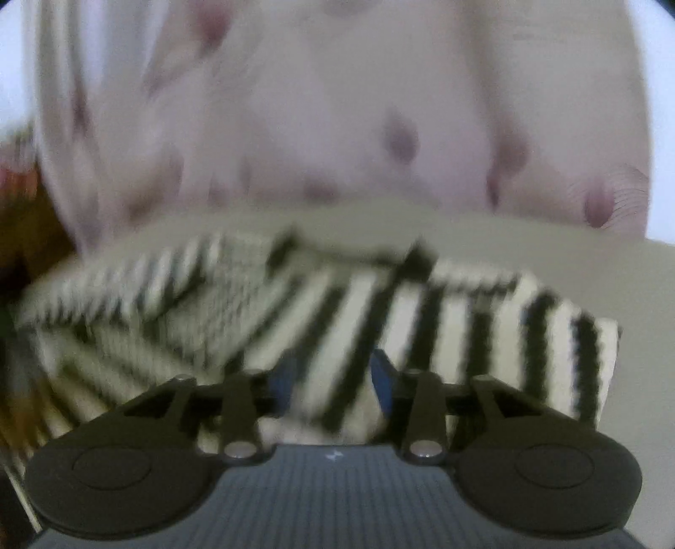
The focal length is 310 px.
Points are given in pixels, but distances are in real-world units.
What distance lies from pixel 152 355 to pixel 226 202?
447mm

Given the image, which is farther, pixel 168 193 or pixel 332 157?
pixel 168 193

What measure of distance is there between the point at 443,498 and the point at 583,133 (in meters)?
0.435

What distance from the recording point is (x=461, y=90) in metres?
0.335

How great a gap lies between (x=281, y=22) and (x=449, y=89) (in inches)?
10.35

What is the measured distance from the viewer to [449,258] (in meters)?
0.328

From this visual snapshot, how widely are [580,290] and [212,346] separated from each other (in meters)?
0.358

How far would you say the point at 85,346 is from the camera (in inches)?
11.03

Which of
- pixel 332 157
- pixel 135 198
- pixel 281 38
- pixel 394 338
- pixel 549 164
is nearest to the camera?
pixel 394 338

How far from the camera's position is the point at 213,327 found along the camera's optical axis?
0.904 feet

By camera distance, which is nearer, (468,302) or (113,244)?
(468,302)

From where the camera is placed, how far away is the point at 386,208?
1.527ft

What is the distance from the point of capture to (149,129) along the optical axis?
593mm

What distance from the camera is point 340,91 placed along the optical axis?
0.404 metres

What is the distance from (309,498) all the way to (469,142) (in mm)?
442

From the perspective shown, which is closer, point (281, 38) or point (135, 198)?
point (281, 38)

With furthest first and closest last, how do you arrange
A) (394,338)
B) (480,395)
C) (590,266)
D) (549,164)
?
1. (549,164)
2. (590,266)
3. (394,338)
4. (480,395)

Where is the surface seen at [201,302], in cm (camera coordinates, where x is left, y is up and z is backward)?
(13.9, -2.3, -31.5)

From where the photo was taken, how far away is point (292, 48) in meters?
0.372

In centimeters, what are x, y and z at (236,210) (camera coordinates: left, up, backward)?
(18.2, 13.3, -57.0)

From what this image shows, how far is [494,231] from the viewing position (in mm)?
366

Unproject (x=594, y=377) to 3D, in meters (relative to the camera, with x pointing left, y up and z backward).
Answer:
(-0.176, -0.065, -0.150)

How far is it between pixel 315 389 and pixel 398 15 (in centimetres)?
44.7
